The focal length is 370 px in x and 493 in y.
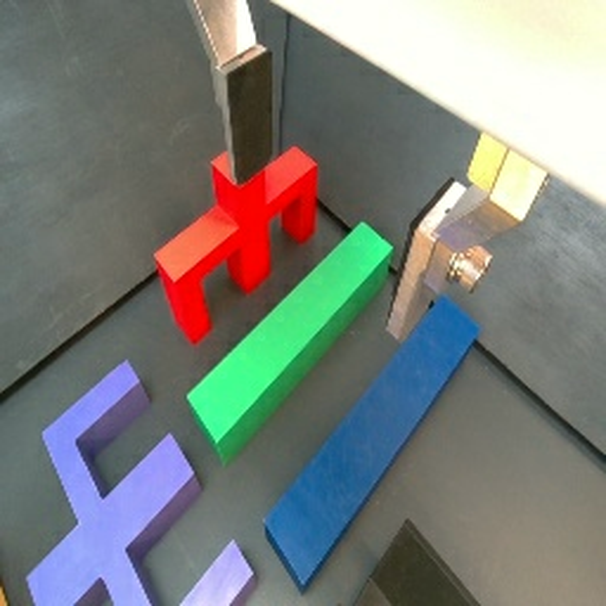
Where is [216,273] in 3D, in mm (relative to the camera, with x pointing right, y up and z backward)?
(-79, 24, -372)

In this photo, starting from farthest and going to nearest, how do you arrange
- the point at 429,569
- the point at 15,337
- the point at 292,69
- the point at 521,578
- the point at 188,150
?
1. the point at 292,69
2. the point at 188,150
3. the point at 15,337
4. the point at 521,578
5. the point at 429,569

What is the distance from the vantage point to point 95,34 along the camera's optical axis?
1.076ft

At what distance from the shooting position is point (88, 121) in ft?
1.07

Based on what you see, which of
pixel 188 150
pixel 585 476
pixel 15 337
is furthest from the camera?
pixel 188 150

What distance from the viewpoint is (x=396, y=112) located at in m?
0.35

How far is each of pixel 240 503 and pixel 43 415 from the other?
0.17 meters

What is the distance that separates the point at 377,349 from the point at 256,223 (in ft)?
0.44

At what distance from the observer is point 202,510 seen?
0.881 ft

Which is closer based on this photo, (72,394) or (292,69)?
(72,394)

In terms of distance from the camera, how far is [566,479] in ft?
0.92

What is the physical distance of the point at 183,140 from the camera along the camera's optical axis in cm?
37.3

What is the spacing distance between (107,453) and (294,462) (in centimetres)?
14.6

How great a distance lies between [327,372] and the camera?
320 mm

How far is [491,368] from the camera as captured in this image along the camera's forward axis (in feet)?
1.06

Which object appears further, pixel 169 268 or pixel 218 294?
pixel 218 294

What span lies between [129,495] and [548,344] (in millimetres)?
327

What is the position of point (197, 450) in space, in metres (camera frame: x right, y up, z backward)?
(-0.077, -0.085, -0.289)

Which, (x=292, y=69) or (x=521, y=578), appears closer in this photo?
(x=521, y=578)

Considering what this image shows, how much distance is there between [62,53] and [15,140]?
0.07 m

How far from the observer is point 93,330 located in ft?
1.12

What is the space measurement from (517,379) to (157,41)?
16.00 inches

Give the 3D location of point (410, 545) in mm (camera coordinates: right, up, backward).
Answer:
(71, -111, -226)
